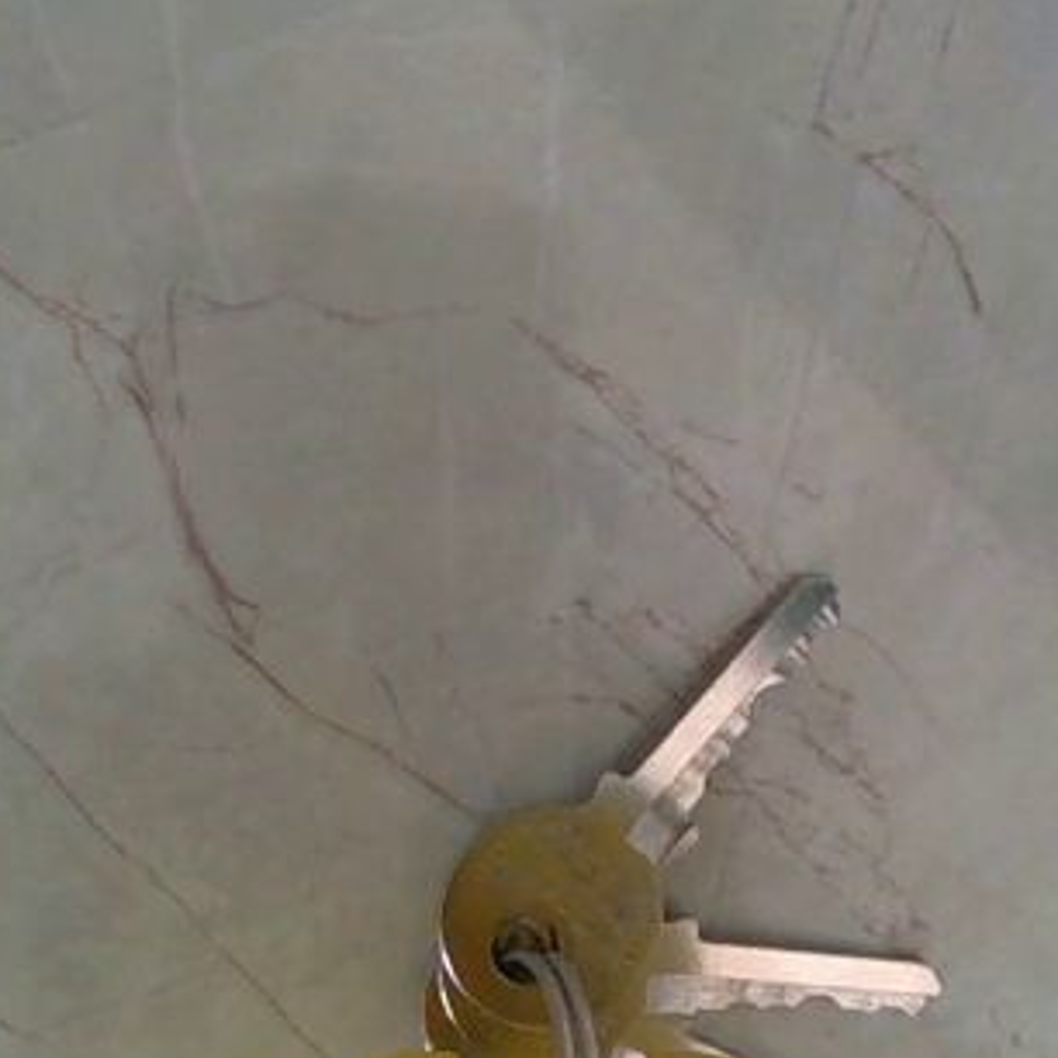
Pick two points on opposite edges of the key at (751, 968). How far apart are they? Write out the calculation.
Physical size: about 2.3 cm
Opposite edges: (651, 968), (928, 968)
Size in the image = 928 - 651 = 277 px
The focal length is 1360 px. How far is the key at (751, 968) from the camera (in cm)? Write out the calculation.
Distance from the camera = focal length * physical size / size in the image = 1360 * 2.3 / 277 = 11.3 cm
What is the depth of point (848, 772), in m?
0.105
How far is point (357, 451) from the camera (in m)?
0.096
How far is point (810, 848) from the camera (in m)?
0.106
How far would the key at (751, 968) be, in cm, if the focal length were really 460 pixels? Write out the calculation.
Distance from the camera = focal length * physical size / size in the image = 460 * 2.3 / 277 = 3.8 cm
